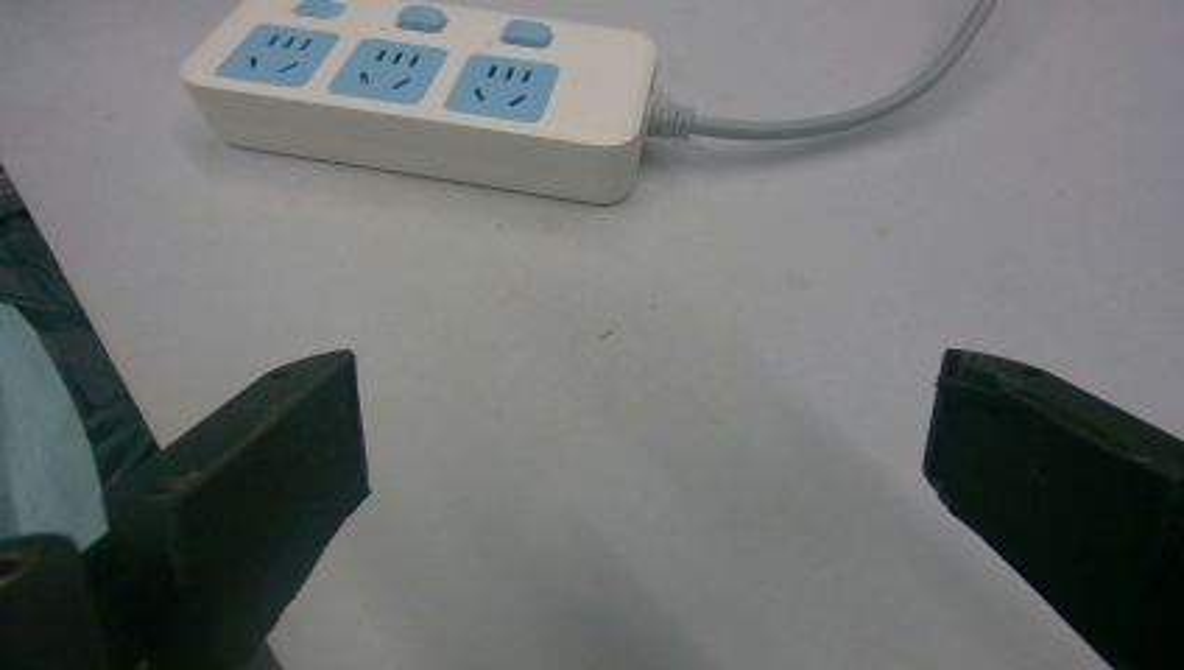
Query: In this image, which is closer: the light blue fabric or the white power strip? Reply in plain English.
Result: Pretty sure it's the light blue fabric.
